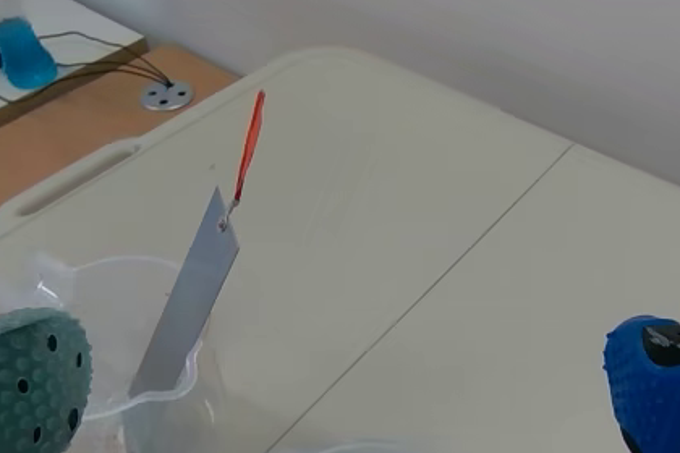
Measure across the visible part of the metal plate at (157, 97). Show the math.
Physical size ≈ 7.3 cm
Edges: (141, 98), (193, 95)
Size in pixels = √((193 − 141)² + (98 − 95)²) = 52 px
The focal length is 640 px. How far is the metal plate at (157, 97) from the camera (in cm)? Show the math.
Distance from the camera = focal length × physical size / size in pixels = 640 × 7.3 / 52 = 89.8 cm
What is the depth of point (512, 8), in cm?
62.3
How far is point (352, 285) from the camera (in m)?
0.410
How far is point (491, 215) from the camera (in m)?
0.452
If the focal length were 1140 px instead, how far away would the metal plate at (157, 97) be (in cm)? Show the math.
Distance from the camera = focal length × physical size / size in pixels = 1140 × 7.3 / 52 = 160.0 cm
